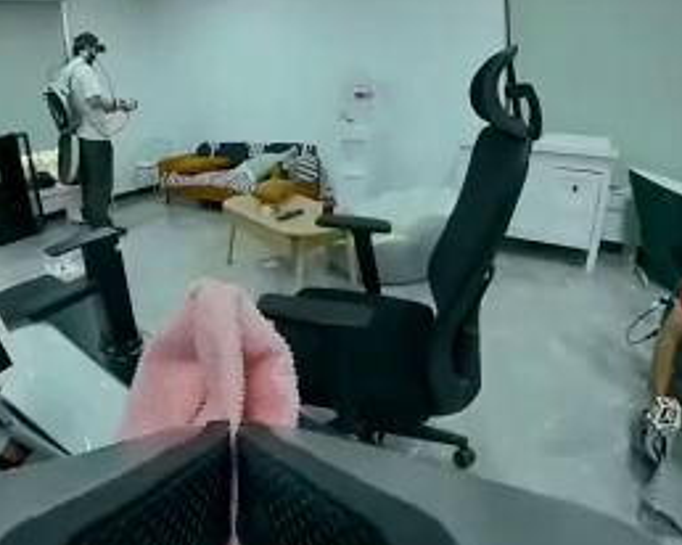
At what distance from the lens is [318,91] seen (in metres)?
3.409

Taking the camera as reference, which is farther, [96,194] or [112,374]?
[96,194]

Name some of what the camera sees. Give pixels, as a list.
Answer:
- cloth (212,374)

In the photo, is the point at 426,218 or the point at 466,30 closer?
the point at 426,218

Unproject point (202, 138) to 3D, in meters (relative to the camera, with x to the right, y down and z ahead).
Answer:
(-1.532, -1.517, 4.142)

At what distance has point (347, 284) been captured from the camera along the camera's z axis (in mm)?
2425

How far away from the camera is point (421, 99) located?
309.7cm

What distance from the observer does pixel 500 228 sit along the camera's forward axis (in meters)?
0.725

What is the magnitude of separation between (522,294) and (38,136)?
14.937ft

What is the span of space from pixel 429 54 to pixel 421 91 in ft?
0.985

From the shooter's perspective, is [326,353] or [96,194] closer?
[326,353]

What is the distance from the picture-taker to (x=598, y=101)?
2.649 metres

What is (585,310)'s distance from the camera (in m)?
2.164

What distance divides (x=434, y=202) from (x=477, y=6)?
5.330 ft

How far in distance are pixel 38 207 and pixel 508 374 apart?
413.6 cm

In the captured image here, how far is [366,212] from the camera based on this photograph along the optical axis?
2595 millimetres

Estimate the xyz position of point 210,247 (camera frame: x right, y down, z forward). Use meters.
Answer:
(-1.020, -0.189, 3.009)

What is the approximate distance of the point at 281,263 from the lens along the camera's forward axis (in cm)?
274.9
